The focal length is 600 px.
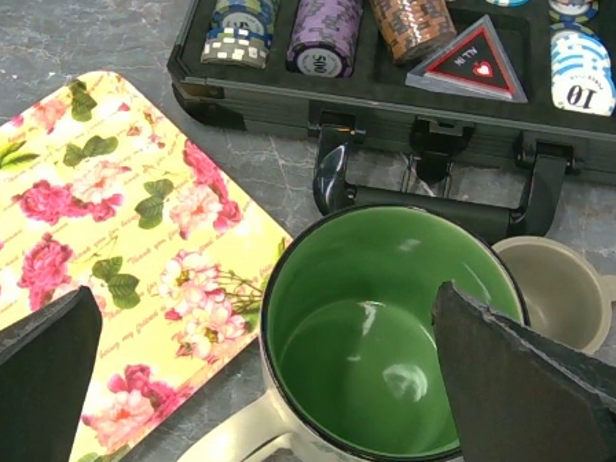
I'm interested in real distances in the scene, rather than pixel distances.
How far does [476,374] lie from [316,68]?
270 mm

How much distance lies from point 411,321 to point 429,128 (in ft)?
0.36

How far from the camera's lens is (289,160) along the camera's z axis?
384mm

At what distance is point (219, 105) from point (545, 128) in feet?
0.62

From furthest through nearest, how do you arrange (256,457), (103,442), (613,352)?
1. (613,352)
2. (103,442)
3. (256,457)

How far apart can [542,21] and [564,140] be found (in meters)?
0.09

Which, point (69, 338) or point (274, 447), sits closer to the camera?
point (69, 338)

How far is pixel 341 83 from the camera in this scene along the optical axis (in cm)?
34.7

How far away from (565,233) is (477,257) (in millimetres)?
151

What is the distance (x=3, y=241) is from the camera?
344 millimetres

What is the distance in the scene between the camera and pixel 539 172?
33.9 centimetres

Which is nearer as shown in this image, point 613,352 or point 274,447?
point 274,447

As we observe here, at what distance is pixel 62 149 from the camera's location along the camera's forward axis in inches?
14.83

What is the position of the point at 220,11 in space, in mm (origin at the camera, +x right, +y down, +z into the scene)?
(-53, -132, 356)

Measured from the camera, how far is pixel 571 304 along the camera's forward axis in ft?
1.02

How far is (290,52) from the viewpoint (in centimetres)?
35.2

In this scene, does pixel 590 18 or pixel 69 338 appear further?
pixel 590 18

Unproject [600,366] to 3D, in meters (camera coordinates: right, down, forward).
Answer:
(0.046, 0.022, 0.097)

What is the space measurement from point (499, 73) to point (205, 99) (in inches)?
6.92

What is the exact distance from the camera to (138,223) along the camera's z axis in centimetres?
35.4

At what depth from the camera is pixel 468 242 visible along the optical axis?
0.803ft

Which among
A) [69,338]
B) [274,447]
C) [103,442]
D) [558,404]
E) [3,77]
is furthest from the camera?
[3,77]

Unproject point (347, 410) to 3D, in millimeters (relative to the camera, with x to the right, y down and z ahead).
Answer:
(20, 94, 312)
